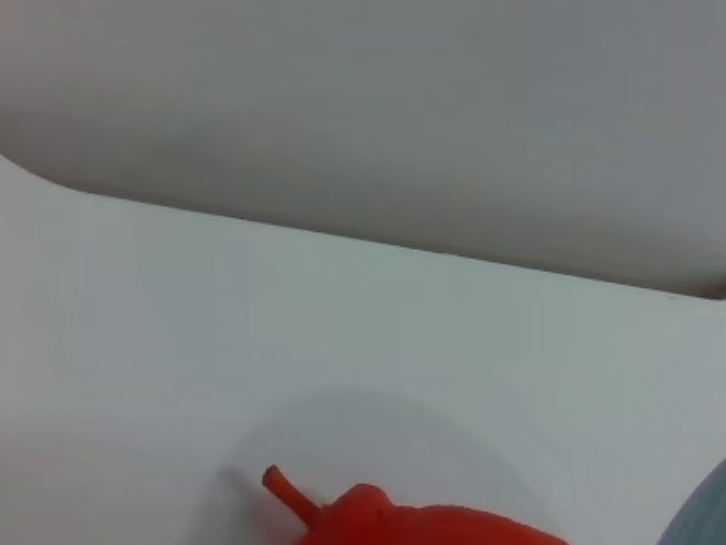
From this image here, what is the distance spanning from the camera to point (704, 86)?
0.41m

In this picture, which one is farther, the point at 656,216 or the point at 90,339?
the point at 656,216

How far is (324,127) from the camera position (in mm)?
379

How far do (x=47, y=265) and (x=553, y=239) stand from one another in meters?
0.23

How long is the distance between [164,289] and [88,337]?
33 millimetres

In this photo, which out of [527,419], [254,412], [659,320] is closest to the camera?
[254,412]

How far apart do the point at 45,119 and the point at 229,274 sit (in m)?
0.07

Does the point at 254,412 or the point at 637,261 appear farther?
the point at 637,261

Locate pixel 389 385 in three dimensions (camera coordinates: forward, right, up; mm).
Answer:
(372, 9, -37)

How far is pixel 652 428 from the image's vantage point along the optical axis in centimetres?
43.4

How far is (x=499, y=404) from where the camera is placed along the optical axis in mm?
396

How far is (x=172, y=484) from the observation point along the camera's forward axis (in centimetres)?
30.7

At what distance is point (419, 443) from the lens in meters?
0.36

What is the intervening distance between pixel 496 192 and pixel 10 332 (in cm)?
20.2

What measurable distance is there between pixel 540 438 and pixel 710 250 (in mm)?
163

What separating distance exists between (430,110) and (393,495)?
0.422 ft

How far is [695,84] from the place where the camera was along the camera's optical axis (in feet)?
1.32

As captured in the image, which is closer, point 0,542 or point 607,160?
point 0,542

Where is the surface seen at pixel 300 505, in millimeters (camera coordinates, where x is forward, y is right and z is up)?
(311, -17, -63)

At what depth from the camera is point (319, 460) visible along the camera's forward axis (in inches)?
13.36

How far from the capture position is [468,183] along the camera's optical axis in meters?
0.42

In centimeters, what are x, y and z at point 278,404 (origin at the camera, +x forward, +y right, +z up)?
(34.2, -2.5, -4.0)

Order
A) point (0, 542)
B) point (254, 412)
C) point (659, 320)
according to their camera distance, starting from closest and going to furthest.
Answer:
point (0, 542)
point (254, 412)
point (659, 320)
